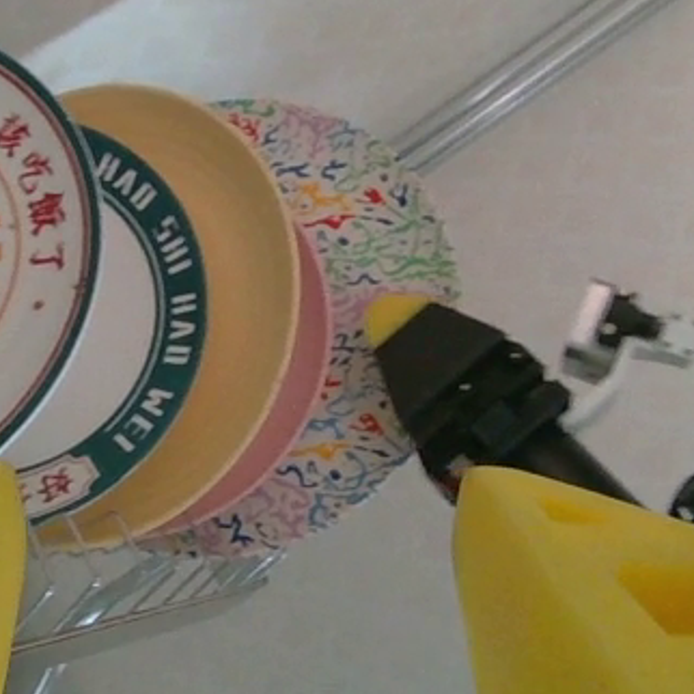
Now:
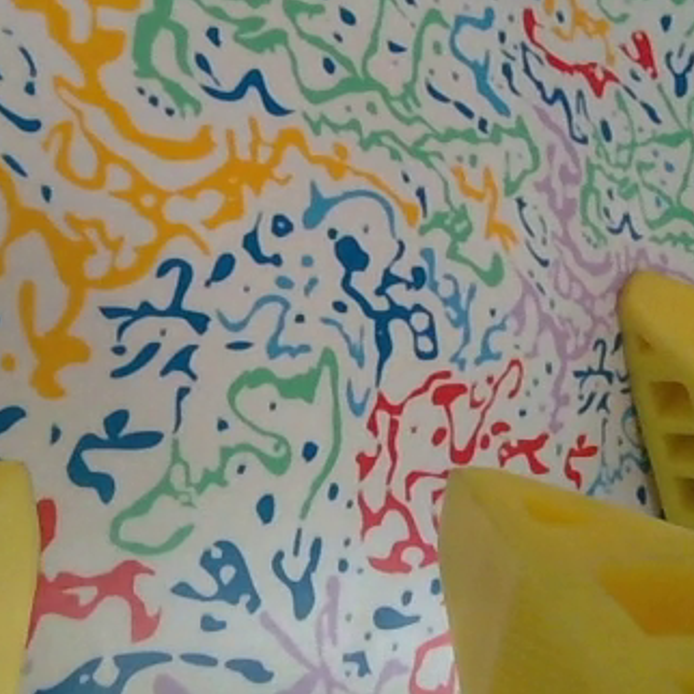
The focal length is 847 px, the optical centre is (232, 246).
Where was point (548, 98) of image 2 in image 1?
out of view
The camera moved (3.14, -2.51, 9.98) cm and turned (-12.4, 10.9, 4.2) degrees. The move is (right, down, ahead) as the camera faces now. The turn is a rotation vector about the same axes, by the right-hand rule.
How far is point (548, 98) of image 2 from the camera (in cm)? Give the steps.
In image 1: out of view, so can't triangulate
Depth ≈ 18.9 cm
